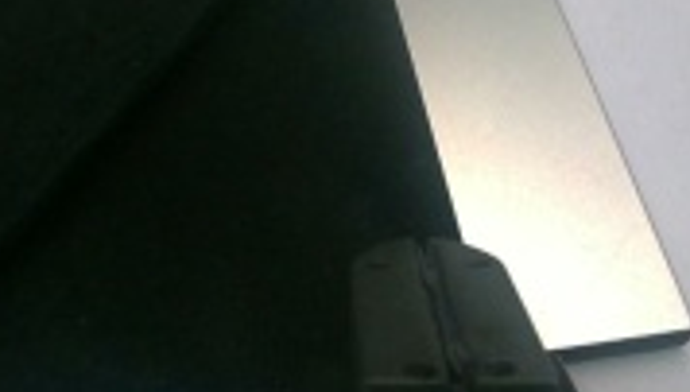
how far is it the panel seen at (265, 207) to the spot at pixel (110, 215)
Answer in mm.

about 20 mm

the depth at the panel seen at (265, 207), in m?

about 0.110 m

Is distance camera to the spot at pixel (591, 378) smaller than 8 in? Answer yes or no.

yes

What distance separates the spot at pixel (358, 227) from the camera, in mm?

about 108 mm

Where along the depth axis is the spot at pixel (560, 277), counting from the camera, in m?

about 0.124 m

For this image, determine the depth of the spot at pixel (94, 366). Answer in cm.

about 10.8 cm

